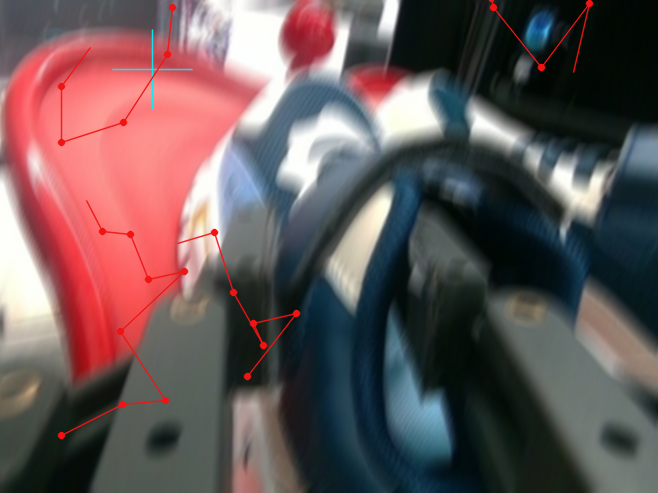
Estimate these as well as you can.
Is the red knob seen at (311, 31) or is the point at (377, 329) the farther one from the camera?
the red knob seen at (311, 31)
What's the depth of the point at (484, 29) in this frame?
128.1 centimetres
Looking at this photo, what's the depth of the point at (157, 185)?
18.7 centimetres
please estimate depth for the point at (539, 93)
131.1 centimetres
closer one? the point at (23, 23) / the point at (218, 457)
the point at (218, 457)
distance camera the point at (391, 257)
9.4 centimetres
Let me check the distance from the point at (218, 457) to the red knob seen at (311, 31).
23.6 centimetres
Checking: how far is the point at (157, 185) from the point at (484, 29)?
134.3 centimetres
